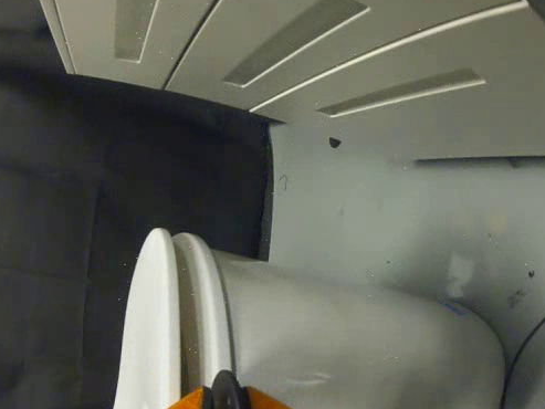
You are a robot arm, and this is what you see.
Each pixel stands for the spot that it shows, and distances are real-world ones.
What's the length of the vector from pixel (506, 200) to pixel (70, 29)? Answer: 58.5 centimeters
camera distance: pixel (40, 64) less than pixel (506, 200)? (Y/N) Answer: N
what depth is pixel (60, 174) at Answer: 90.9 centimeters
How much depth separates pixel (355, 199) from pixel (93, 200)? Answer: 18.1 centimeters
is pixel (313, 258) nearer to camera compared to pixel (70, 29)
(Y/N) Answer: N
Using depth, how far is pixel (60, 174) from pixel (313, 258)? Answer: 75.0 centimeters
